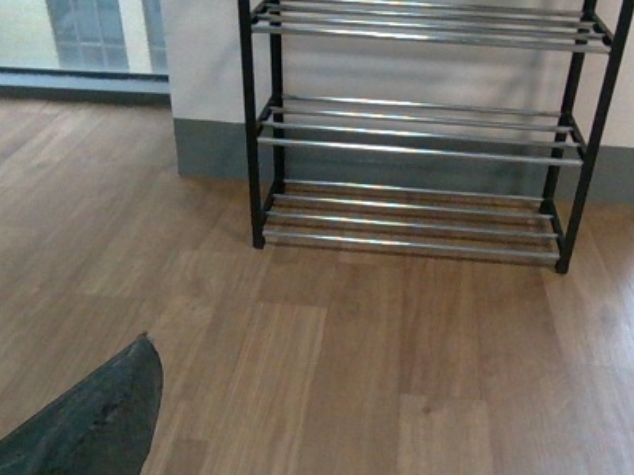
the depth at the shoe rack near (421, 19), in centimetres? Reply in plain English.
The camera is separated from the shoe rack near (421, 19) by 98.9 cm.

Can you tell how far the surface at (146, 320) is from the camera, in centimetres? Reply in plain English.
The distance between the lens and the surface at (146, 320) is 87.9 cm.

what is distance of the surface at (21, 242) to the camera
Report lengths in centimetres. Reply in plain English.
The distance between the lens and the surface at (21, 242) is 104.6 cm.

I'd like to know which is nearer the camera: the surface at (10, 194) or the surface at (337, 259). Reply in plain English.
Comparing how far the surface at (10, 194) and the surface at (337, 259) are from the camera, the nearer is the surface at (337, 259).

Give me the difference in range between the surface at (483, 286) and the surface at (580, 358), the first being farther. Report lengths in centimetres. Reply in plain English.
Relative to the camera, the surface at (483, 286) is deeper than the surface at (580, 358) by 13.0 cm.

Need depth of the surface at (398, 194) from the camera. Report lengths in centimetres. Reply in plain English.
The depth of the surface at (398, 194) is 118.4 cm.

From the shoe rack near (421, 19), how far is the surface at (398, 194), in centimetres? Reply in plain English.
In the real scene, the shoe rack near (421, 19) and the surface at (398, 194) are separated by 32.8 cm, point to point.

